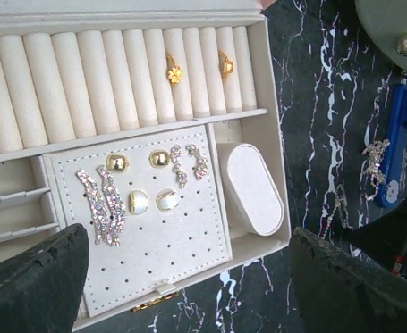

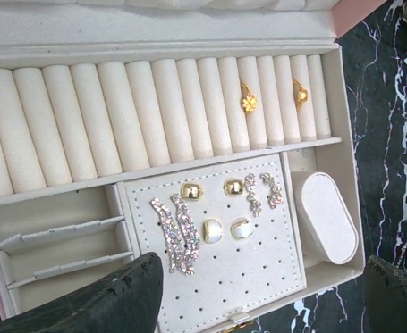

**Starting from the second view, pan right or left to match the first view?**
right

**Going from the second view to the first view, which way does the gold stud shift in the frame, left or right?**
left

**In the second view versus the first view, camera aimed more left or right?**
left

